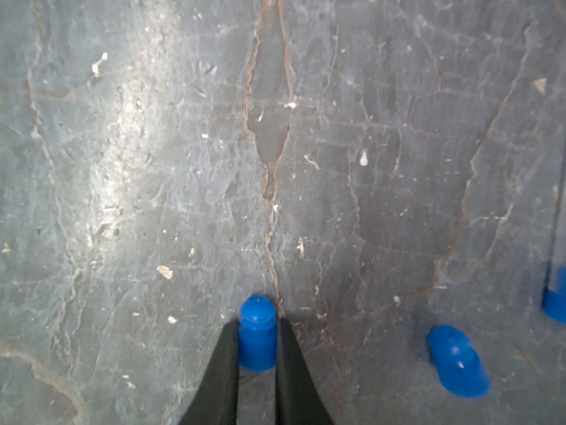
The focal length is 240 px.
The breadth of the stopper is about 1.5 cm.
